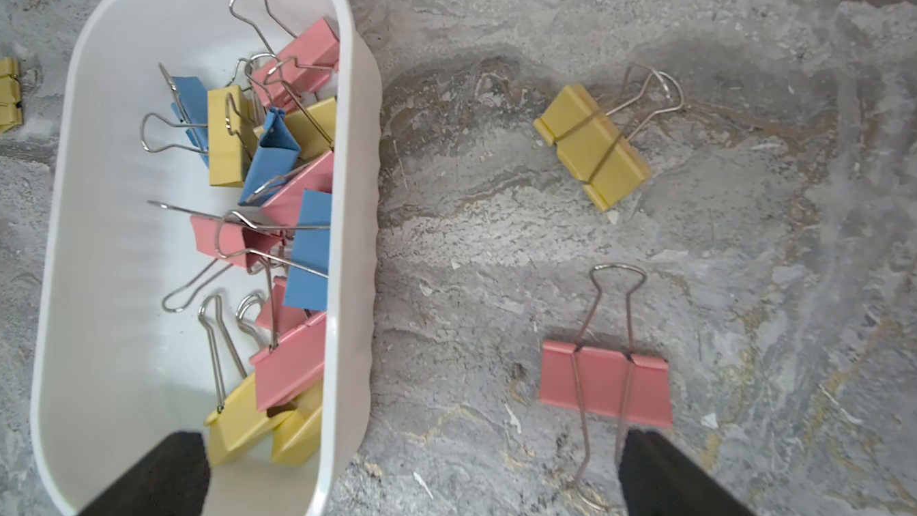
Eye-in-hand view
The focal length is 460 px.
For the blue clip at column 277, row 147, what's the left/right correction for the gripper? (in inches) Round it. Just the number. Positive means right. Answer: -3
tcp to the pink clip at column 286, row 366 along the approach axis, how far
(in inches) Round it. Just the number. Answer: 4
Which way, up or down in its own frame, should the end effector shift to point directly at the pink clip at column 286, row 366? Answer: down
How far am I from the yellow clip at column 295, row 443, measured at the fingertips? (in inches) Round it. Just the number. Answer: 6
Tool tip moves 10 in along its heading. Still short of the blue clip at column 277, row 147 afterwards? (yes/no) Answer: no
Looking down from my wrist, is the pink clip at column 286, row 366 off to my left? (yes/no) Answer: yes
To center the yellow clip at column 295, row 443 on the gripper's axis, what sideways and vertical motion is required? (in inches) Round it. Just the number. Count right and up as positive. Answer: -2, -4
